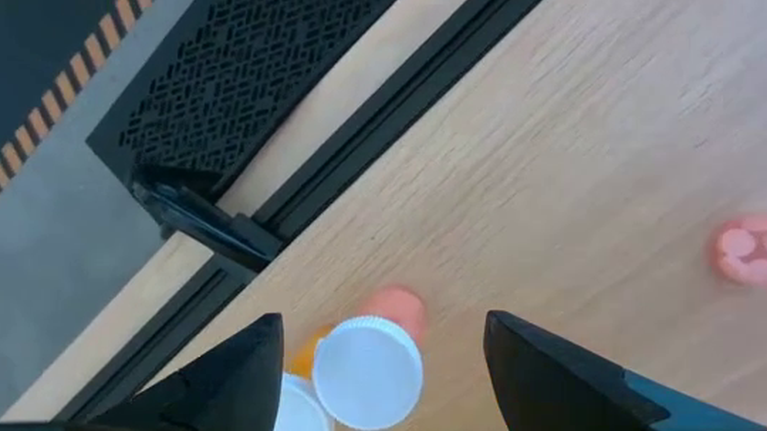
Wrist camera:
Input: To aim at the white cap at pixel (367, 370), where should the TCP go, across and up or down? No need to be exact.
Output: 4 mm to the left, 8 mm down.
